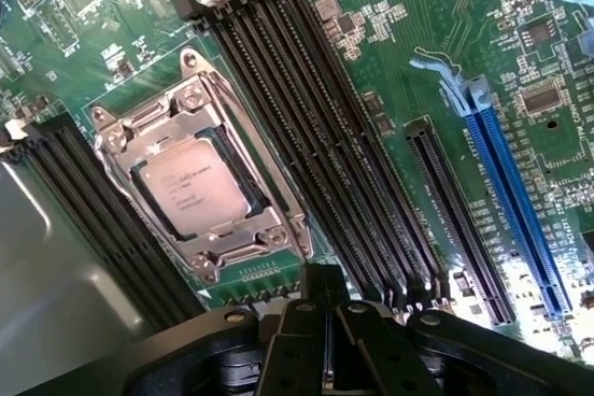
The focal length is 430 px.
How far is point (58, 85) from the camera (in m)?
0.19
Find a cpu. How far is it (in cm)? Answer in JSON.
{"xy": [196, 191], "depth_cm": 18.5}
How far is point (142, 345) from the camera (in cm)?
9.2
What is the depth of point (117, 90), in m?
0.18
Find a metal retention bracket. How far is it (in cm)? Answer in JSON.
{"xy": [256, 221], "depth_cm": 18.3}
